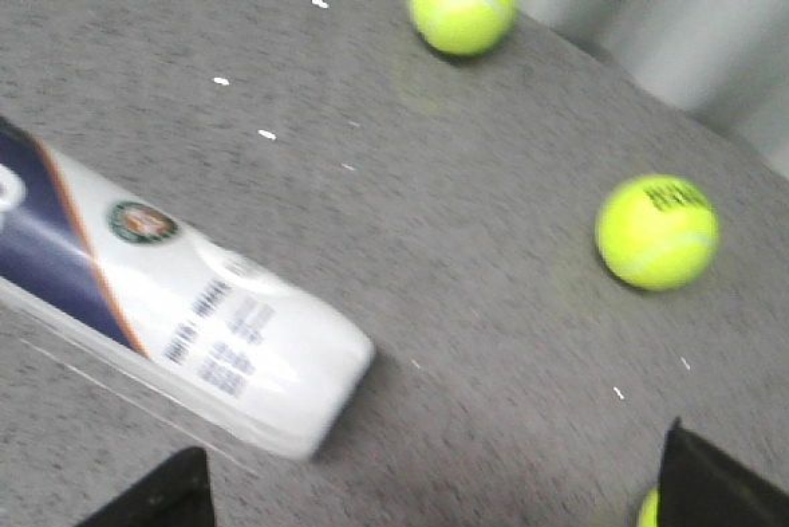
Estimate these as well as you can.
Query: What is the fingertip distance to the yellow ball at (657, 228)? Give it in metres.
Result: 0.299 meters
